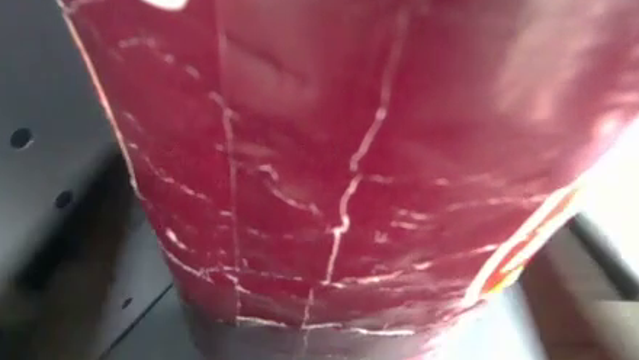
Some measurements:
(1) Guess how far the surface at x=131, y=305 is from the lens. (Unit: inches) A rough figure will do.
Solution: 7 inches
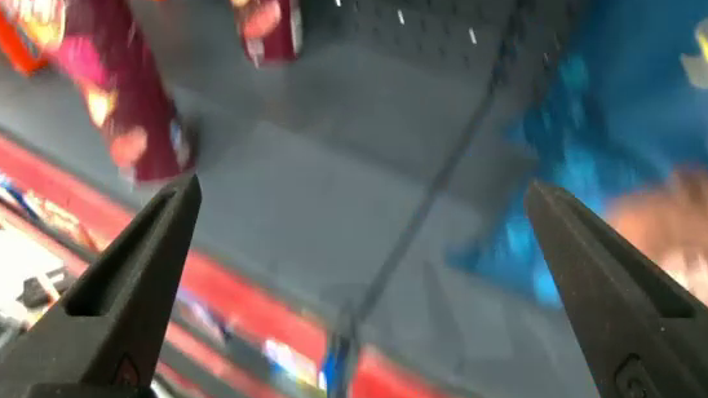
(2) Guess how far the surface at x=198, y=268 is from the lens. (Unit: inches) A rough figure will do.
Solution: 12 inches
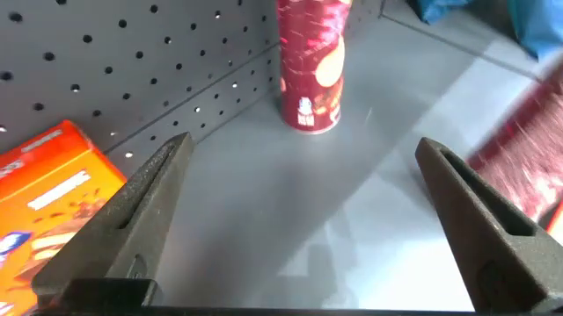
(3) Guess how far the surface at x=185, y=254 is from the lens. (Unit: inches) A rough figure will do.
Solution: 9 inches
